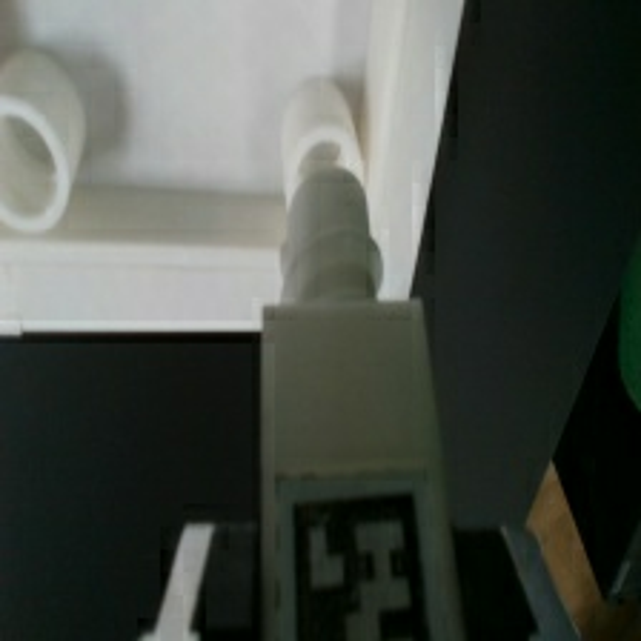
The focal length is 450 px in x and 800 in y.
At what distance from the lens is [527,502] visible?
34.6cm

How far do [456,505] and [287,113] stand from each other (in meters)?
0.22

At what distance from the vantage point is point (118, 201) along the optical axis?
204mm

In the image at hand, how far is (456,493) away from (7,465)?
28.6cm

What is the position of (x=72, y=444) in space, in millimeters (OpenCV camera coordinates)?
(-144, 42, 259)

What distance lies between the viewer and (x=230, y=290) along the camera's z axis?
0.659 feet

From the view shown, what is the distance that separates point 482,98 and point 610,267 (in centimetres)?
11.5

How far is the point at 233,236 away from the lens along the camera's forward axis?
0.677 ft

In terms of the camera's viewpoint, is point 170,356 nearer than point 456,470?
Yes

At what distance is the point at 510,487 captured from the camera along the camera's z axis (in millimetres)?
335

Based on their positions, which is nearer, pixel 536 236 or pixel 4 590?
pixel 536 236

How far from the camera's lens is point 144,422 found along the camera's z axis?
0.853 ft

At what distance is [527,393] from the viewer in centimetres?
29.7

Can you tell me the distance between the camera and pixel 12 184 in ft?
0.58

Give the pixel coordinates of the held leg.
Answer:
(350, 402)

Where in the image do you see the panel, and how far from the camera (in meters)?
(173,236), 0.201 meters

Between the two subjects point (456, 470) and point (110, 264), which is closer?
point (110, 264)

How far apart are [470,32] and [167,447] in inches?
8.18

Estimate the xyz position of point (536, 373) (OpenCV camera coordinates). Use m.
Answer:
(0.136, 0.021, 0.292)
